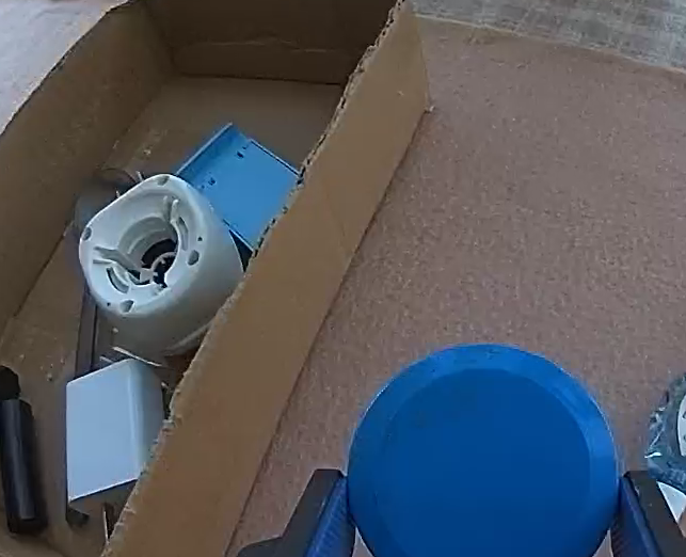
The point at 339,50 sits 298 millimeters from the camera.
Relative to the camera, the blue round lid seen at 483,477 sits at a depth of 106 millimeters.
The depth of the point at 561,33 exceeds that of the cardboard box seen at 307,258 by 94 millimeters.
